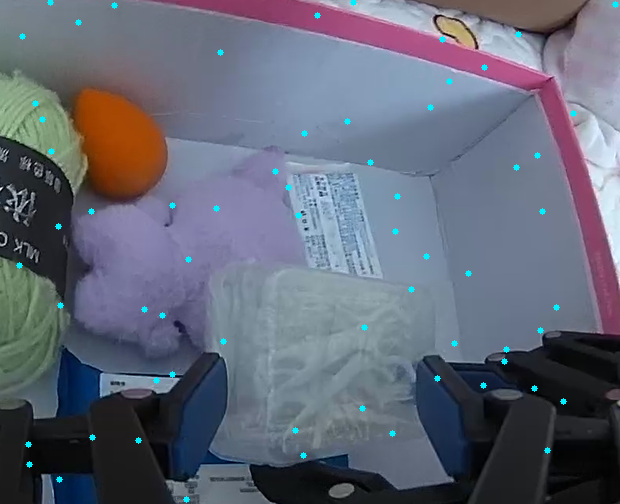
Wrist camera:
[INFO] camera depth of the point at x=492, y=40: 42 centimeters
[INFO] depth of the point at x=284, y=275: 15 centimeters
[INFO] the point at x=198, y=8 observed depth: 20 centimeters
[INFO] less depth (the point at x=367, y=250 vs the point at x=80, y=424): the point at x=80, y=424
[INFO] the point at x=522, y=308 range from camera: 27 centimeters
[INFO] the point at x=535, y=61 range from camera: 44 centimeters
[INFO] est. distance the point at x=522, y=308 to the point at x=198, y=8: 20 centimeters
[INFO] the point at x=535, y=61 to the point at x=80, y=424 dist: 46 centimeters
